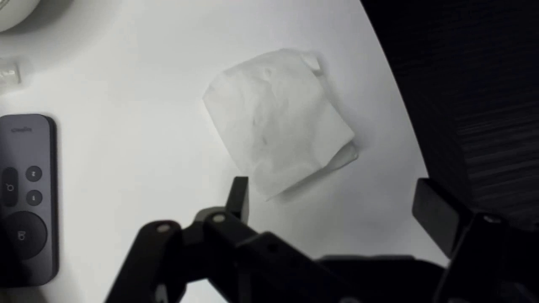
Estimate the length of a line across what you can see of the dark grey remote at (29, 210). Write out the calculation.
Physical span ≈ 13.9 cm
Opposite edges: (29, 114), (29, 285)
Span in pixels = 285 - 114 = 171 px
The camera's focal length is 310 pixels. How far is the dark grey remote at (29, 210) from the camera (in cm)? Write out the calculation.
Depth = focal length × physical span / span in pixels = 310 × 13.9 / 171 = 25.2 cm
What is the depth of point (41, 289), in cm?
25.5
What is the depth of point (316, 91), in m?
0.252
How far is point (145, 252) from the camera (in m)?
0.095
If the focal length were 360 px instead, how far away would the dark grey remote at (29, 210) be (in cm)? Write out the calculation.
Depth = focal length × physical span / span in pixels = 360 × 13.9 / 171 = 29.3 cm
